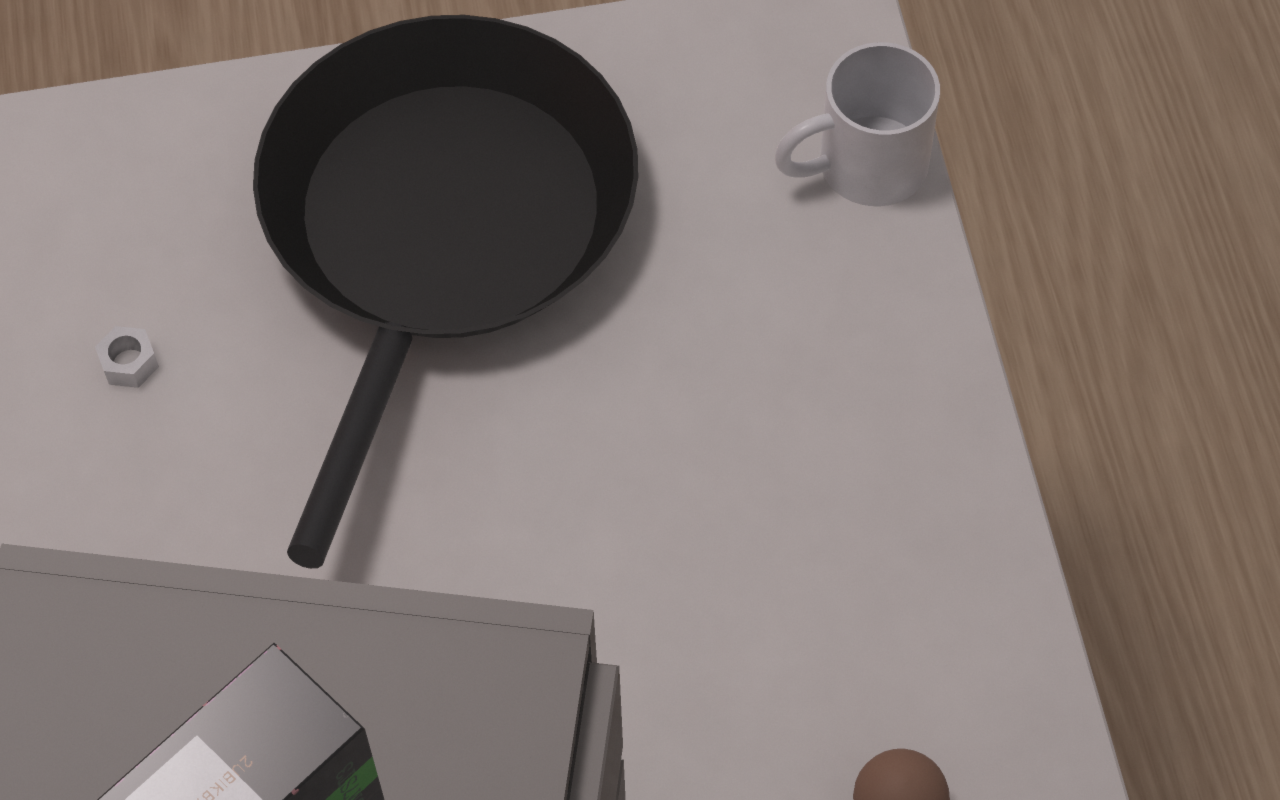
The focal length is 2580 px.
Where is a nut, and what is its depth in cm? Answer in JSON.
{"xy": [121, 344], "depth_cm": 159.1}
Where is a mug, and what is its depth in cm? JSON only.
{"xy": [876, 103], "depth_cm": 166.0}
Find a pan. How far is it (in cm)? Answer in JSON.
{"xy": [437, 199], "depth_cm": 164.5}
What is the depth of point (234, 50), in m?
2.846
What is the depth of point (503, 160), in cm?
165.9
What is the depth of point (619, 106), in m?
1.629
